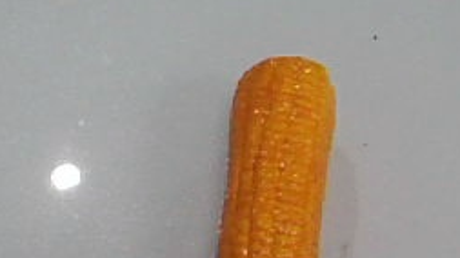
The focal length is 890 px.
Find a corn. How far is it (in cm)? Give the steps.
Location: (286, 100)
Edge pixels: (224, 211), (320, 220)
Apparent span = sqrt((320 - 224)^2 + (220 - 211)^2) = 96 px
True span ≈ 3.7 cm
Depth = focal length * true span / apparent span = 890 * 3.7 / 96 = 34.3 cm
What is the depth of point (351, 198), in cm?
38.8
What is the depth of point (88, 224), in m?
0.383
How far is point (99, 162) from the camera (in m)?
0.402
